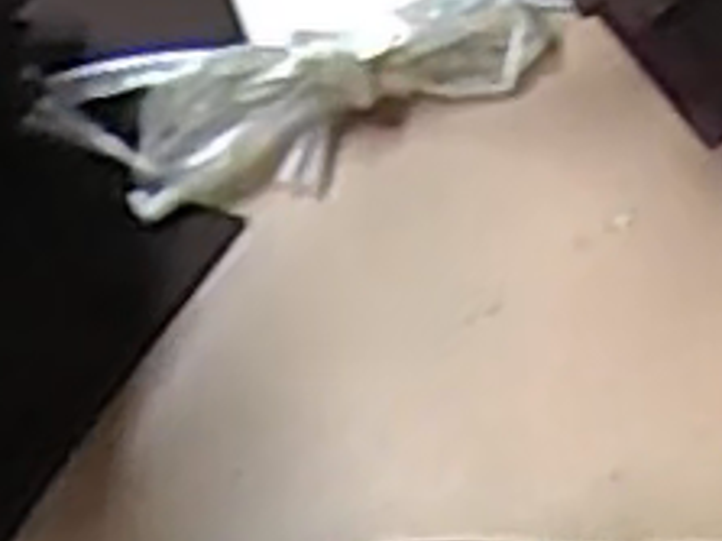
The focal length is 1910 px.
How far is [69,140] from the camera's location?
1.602 feet

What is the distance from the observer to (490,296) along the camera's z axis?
447 millimetres

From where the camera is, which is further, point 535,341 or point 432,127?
point 432,127

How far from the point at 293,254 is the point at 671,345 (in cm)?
9.4

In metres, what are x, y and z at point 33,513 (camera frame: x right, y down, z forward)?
(-0.071, 0.053, 0.429)

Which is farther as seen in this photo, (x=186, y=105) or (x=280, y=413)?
(x=186, y=105)

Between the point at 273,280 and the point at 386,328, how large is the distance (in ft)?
0.103

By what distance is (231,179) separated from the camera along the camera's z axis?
0.479 meters

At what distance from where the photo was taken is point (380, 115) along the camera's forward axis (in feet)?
1.597

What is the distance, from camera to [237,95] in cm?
47.9

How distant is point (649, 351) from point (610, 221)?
0.039m

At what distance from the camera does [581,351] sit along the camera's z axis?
0.435 metres

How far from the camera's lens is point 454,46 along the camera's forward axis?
0.484 meters

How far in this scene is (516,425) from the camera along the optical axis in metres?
0.424

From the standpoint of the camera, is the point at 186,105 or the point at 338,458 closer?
the point at 338,458

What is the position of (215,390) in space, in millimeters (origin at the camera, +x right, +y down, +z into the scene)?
(-33, 27, 443)

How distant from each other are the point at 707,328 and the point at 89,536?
146 mm

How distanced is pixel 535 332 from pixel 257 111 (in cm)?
9.2

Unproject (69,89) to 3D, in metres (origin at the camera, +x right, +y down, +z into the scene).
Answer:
(-0.072, -0.045, 0.488)

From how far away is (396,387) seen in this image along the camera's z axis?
436 mm

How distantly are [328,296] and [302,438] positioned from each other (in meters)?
0.040
